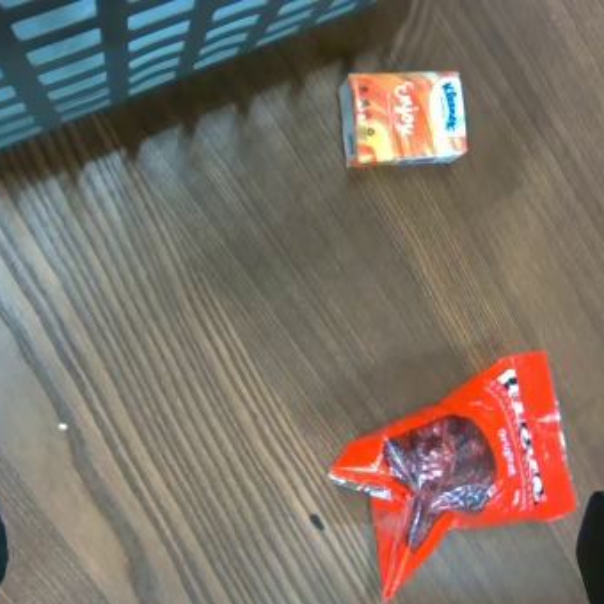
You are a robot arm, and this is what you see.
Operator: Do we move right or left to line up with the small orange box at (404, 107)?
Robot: Right
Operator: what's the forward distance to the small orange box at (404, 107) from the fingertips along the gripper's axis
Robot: 0.297 m
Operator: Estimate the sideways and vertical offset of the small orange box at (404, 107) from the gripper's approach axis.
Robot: Right by 0.067 m / up by 0.035 m
